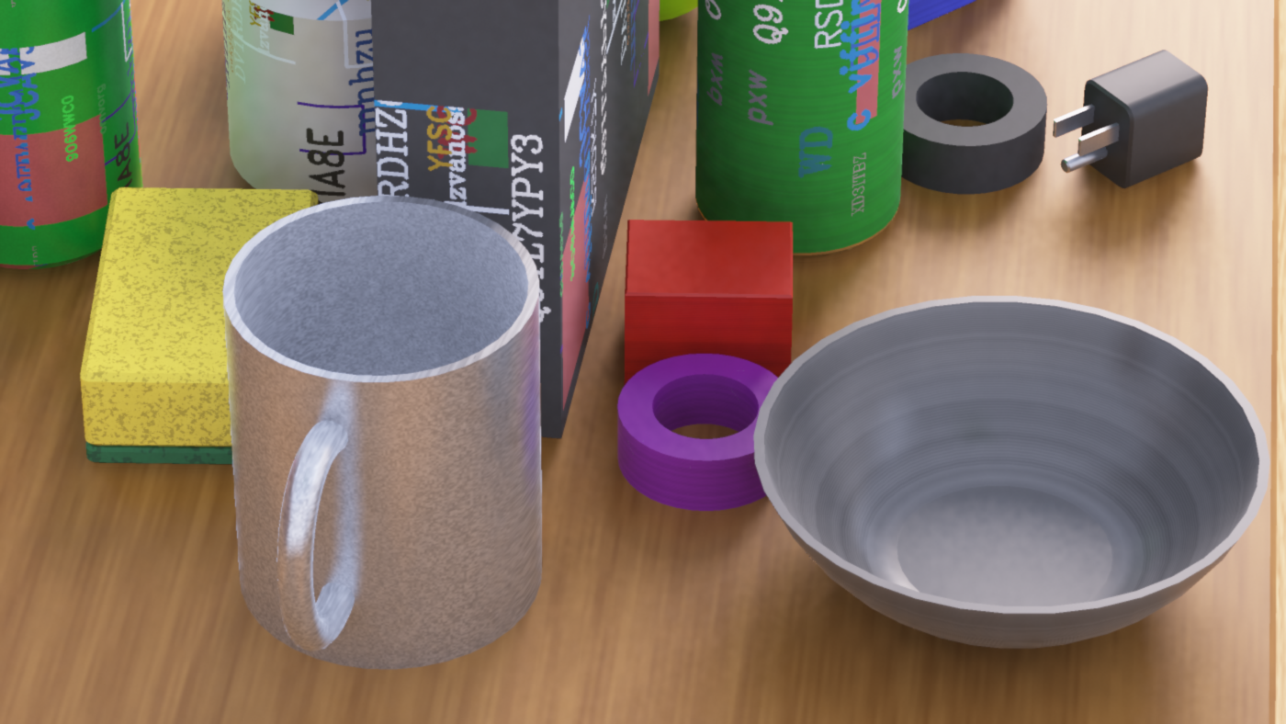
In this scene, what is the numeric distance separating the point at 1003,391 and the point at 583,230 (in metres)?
0.137

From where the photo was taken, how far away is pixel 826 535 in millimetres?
1453

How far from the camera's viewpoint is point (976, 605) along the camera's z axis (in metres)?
1.385

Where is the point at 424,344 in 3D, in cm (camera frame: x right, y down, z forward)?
(-6.4, -0.5, 146.3)

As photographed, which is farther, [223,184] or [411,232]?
[223,184]

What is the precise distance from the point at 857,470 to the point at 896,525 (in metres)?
0.020

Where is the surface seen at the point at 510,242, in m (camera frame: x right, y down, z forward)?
(-0.038, -0.034, 1.418)

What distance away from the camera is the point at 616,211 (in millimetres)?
1593

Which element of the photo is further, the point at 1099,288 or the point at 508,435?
the point at 1099,288

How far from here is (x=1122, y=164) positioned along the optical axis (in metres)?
1.613

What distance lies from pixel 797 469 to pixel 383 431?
145 mm

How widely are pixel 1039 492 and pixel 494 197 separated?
185mm

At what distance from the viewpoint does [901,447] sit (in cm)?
149.2

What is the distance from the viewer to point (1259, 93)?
166.4 cm

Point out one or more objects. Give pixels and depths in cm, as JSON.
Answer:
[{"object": "sponge", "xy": [168, 322], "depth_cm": 150.4}, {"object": "plug", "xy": [1139, 119], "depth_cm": 160.2}]

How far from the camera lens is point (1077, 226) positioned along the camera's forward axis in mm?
1603

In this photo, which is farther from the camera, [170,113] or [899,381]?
[170,113]

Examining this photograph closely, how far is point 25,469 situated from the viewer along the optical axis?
1501 mm
